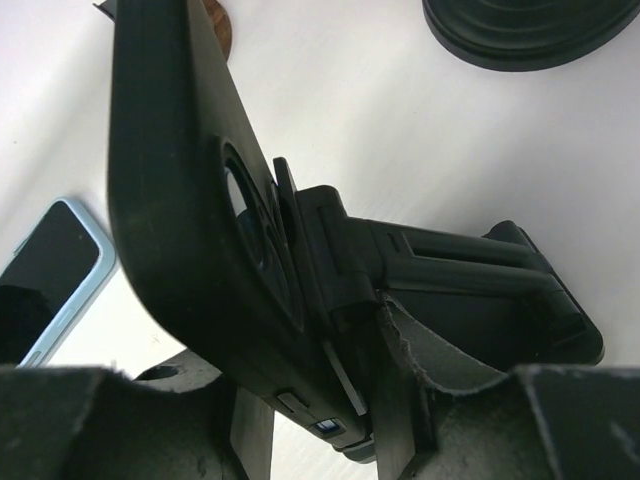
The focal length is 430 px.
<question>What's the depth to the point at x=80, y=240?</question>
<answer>11.7 in</answer>
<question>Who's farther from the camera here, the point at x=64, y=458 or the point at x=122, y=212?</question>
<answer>The point at x=122, y=212</answer>
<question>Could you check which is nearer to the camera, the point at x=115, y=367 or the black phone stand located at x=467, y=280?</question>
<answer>The black phone stand located at x=467, y=280</answer>
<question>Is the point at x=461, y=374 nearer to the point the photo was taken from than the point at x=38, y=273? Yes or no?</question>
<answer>Yes</answer>
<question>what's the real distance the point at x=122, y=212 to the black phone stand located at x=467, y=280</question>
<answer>4.5 in</answer>
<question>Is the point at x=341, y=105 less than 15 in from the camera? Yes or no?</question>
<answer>Yes</answer>
